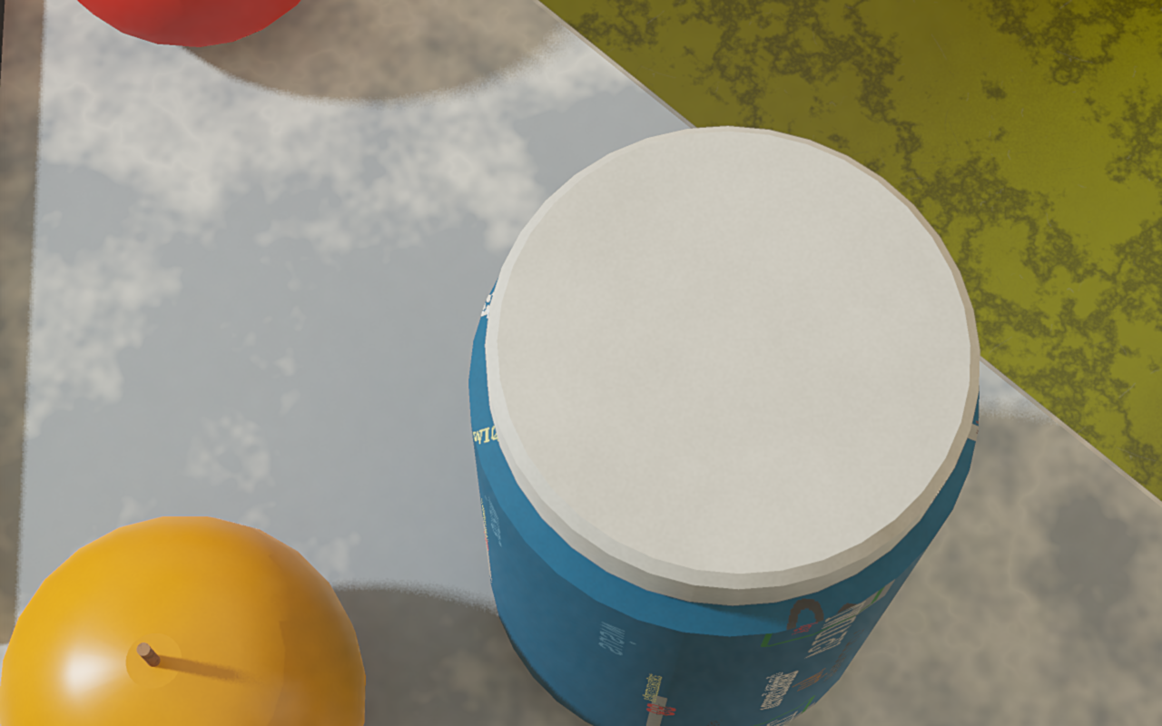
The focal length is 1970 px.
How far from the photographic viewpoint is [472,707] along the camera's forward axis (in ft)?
1.455

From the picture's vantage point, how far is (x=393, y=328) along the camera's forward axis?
475 mm

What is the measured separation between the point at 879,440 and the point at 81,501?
0.710 ft

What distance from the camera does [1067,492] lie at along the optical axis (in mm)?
463

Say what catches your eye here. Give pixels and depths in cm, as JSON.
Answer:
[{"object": "jar", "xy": [716, 425], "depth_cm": 32.1}]

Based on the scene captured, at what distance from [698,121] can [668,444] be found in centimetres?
116.5

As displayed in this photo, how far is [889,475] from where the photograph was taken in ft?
1.043

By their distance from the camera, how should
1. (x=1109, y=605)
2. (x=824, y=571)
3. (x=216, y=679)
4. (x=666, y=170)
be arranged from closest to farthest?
(x=824, y=571) < (x=666, y=170) < (x=216, y=679) < (x=1109, y=605)

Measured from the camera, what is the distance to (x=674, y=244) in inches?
13.06

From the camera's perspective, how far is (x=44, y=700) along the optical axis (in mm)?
380

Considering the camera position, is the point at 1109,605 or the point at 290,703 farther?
the point at 1109,605

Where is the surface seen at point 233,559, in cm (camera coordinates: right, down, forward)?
(-6.9, 3.9, 39.3)

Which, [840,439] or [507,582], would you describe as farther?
[507,582]

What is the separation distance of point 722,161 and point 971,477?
156mm

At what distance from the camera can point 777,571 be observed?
0.312m

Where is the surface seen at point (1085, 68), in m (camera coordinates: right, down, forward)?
(0.379, -0.222, 1.485)

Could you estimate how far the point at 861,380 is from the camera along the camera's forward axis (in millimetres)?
324

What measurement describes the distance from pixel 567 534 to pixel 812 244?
0.064m
